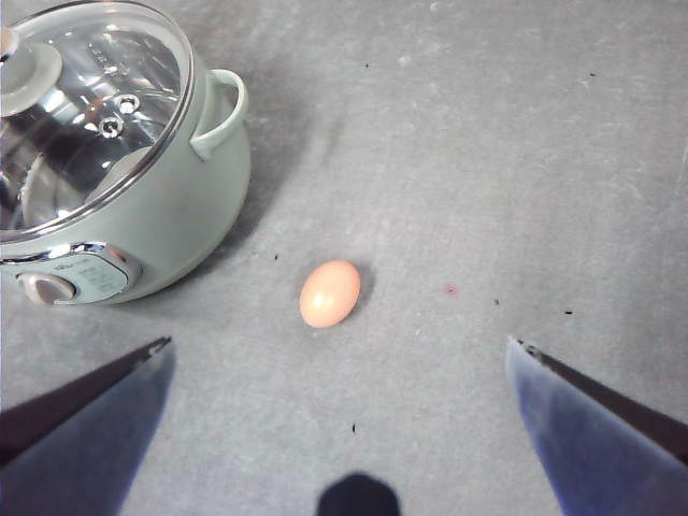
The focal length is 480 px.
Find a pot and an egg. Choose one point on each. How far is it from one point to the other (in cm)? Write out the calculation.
Pot: pixel (129, 215), depth ≈ 34.4 cm
Egg: pixel (329, 292), depth ≈ 37.6 cm
Gap in the image plane ≈ 15.1 cm
Depth gap = 37.6 - 34.4 = 3.2 cm
Straight-line distance = √(gap in the image plane² + depth gap²) = √(15.1² + 3.2²) = 15.4 cm
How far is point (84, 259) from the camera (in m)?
0.346
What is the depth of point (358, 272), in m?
0.420
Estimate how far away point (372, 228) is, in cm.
43.6
